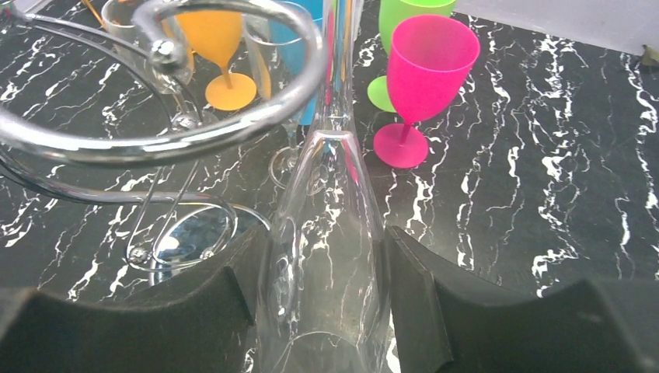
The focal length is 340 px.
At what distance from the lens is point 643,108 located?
0.51 m

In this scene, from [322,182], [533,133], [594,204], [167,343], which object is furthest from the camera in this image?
[533,133]

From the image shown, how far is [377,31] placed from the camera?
0.58m

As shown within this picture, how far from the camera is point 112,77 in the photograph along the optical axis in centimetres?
51.0

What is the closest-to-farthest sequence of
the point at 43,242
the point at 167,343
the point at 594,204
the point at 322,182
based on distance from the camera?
the point at 167,343, the point at 322,182, the point at 43,242, the point at 594,204

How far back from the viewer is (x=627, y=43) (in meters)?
0.57

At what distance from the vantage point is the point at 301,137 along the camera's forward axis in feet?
1.51

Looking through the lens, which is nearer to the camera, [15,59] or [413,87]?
[413,87]

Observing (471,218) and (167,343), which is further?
(471,218)

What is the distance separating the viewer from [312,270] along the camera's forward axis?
0.418ft

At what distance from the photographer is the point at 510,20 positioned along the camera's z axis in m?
0.60

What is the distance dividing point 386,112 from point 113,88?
16.04 inches

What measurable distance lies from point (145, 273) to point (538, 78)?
626 mm

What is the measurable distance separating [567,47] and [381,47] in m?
0.32

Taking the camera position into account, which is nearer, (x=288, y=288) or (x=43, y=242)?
(x=288, y=288)

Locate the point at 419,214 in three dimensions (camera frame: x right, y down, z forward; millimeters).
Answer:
(110, 30, 415)

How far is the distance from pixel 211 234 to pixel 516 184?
390mm

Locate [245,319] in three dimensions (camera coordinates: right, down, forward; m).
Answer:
(-0.028, 0.042, 0.110)

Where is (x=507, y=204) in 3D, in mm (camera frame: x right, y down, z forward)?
(224, 19, 425)

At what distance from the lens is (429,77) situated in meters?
0.31

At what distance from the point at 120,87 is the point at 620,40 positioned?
0.81 meters

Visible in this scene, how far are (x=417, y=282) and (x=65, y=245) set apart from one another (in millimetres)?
440

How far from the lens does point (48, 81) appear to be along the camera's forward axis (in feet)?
1.64
